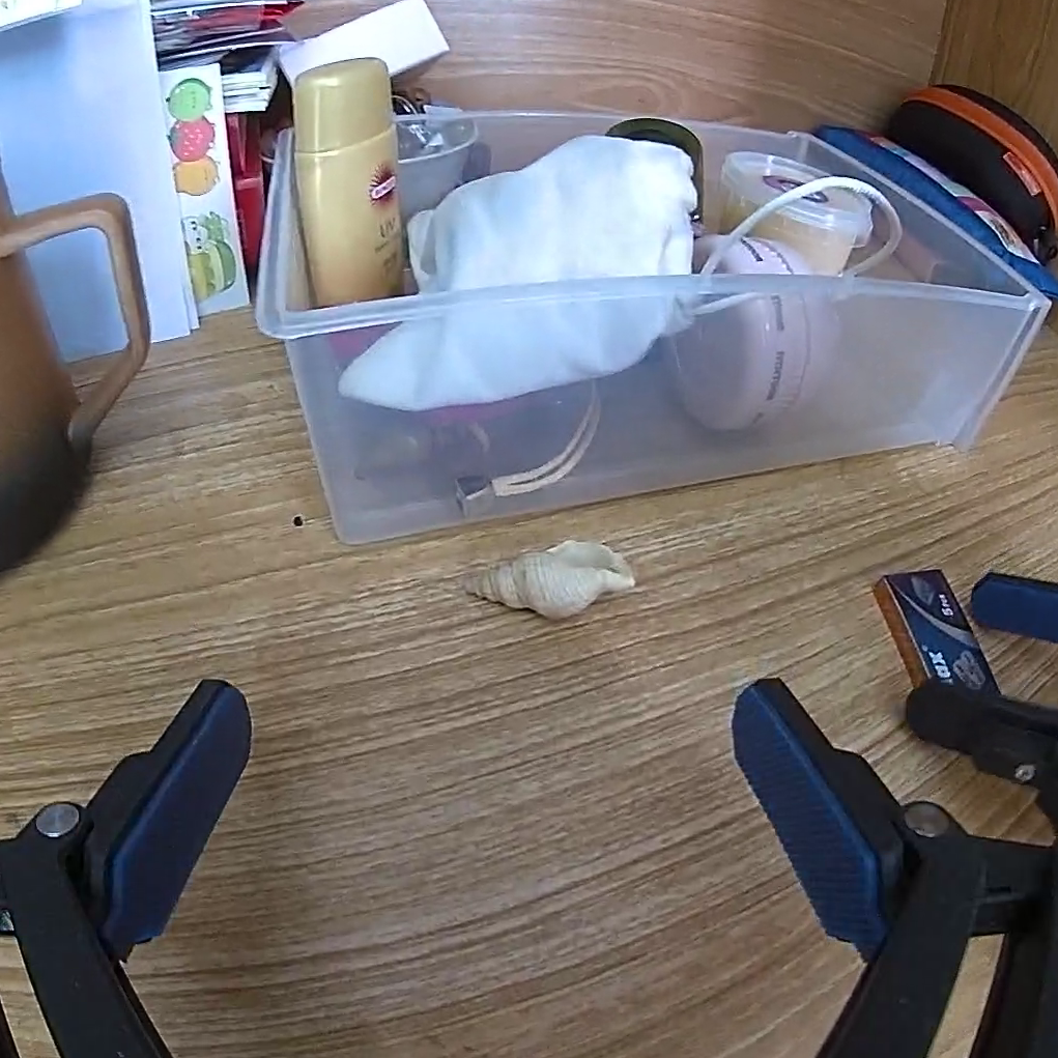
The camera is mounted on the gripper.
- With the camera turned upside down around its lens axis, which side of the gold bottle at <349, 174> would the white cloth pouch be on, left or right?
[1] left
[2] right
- [1]
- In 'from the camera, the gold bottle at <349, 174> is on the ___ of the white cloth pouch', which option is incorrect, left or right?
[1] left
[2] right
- [2]
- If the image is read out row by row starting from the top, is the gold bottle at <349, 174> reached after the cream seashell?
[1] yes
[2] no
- [2]
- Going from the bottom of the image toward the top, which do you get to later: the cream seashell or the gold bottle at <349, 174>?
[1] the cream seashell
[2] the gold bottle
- [2]
